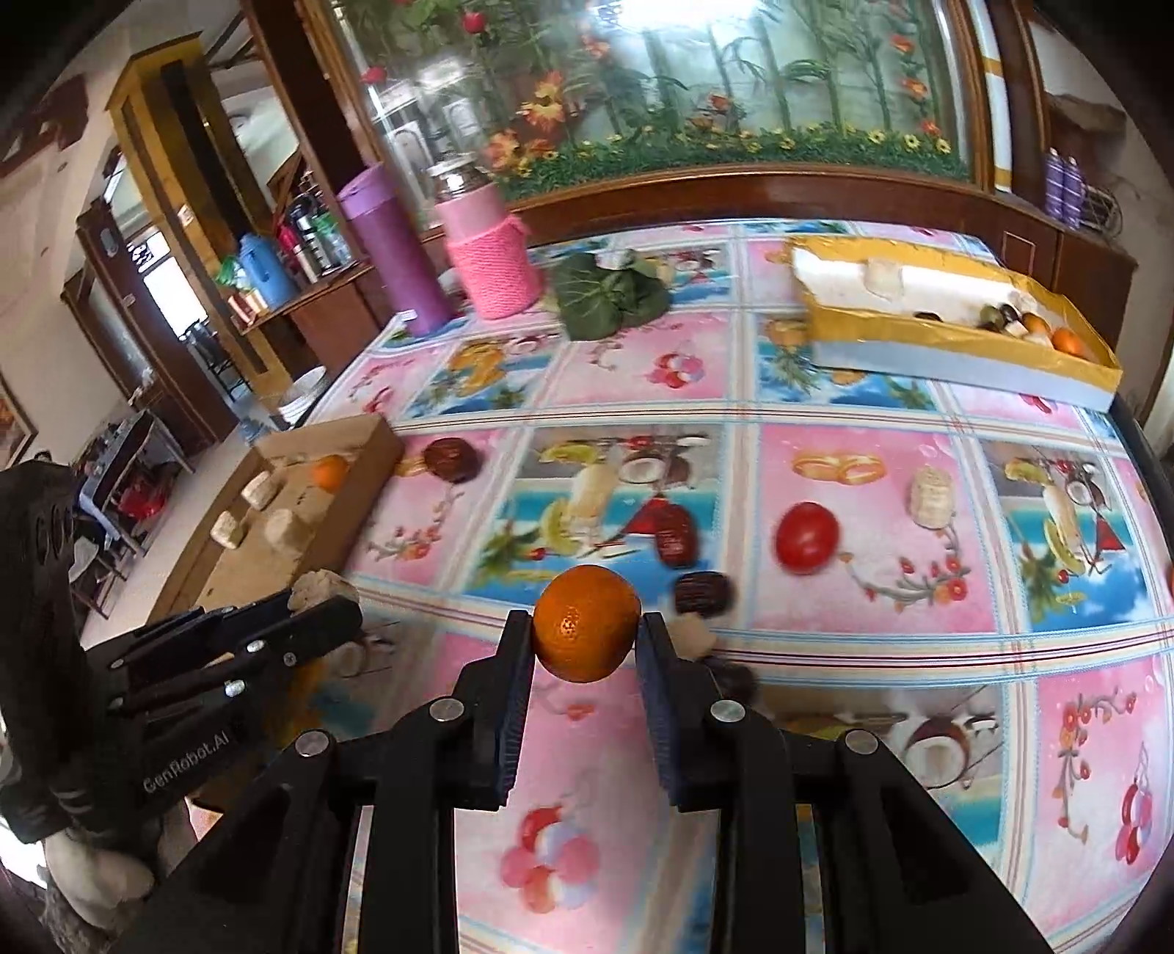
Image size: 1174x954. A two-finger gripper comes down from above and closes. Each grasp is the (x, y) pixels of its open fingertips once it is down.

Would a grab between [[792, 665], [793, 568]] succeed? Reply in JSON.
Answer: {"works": false, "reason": "finger_hits_object"}

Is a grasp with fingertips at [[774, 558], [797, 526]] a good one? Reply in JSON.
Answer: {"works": false, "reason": "too_narrow"}

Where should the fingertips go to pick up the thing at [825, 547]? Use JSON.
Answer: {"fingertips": [[753, 539], [856, 563]]}

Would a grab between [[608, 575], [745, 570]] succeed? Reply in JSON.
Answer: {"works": false, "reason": "blocked"}

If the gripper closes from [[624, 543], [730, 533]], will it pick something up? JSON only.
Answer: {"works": true}

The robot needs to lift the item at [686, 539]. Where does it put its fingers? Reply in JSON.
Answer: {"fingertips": [[634, 551], [719, 535]]}

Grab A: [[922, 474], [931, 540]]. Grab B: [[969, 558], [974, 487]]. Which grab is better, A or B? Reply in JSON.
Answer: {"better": "A", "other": "misses"}

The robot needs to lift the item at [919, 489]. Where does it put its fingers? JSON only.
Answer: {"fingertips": [[889, 484], [966, 528]]}

